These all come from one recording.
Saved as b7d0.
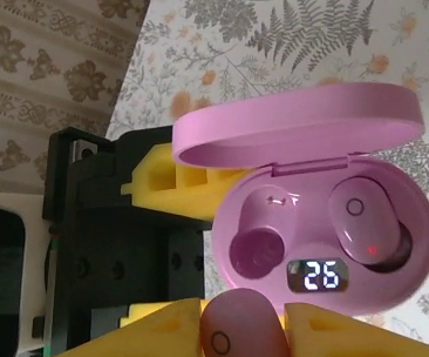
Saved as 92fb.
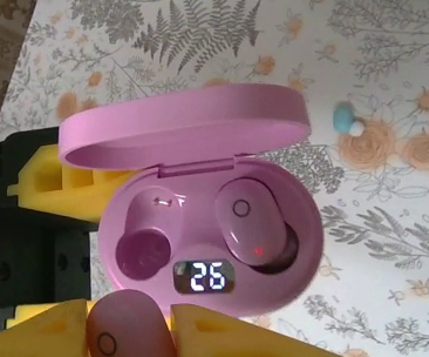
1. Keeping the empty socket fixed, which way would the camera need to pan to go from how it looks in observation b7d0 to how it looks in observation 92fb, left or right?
Right.
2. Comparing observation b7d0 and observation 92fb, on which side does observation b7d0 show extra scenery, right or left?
Left.
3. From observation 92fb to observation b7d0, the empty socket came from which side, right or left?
Left.
